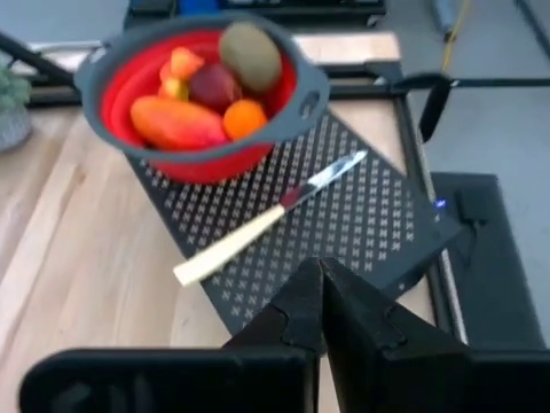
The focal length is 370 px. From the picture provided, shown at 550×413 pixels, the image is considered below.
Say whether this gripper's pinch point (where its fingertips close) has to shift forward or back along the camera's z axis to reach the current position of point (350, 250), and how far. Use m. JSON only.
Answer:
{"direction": "forward", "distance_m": 0.212}

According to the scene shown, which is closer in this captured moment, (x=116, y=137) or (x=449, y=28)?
(x=116, y=137)

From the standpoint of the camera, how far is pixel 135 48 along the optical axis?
1.230 ft

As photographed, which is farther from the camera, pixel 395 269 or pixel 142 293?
pixel 142 293

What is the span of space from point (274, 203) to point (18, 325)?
1.155 feet

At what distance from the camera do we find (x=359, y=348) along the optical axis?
6.6 centimetres

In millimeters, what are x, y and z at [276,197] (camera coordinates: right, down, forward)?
(2, -8, 356)

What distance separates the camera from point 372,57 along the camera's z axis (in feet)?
2.204

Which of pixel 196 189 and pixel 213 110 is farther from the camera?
pixel 196 189

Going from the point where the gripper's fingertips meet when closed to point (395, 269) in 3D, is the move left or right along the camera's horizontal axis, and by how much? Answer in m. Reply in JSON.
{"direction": "right", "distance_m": 0.089}

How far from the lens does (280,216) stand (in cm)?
34.1

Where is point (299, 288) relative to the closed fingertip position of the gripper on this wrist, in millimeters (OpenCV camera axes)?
(-7, -1, -27)

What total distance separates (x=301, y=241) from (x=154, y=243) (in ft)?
0.817

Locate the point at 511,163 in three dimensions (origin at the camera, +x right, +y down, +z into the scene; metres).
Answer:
(1.036, -0.188, 1.594)

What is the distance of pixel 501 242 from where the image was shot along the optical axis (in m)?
0.829

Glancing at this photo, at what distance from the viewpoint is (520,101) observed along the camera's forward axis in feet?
5.893

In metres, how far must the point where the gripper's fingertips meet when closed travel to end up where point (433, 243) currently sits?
0.246

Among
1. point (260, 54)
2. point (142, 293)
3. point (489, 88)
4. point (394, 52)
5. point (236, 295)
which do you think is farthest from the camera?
point (489, 88)

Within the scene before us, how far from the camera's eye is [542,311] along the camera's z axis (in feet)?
4.079

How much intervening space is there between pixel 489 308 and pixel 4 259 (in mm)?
849

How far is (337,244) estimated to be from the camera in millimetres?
325

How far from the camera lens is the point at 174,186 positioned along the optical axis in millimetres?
373

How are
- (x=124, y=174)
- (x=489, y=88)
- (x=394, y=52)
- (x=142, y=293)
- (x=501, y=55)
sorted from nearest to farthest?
(x=142, y=293)
(x=124, y=174)
(x=394, y=52)
(x=489, y=88)
(x=501, y=55)

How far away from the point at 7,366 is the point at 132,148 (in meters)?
0.322

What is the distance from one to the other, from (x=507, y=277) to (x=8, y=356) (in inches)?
34.79

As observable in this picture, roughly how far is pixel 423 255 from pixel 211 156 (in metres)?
0.195

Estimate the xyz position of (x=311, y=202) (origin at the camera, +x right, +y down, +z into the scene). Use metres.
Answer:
(0.034, -0.004, 0.351)
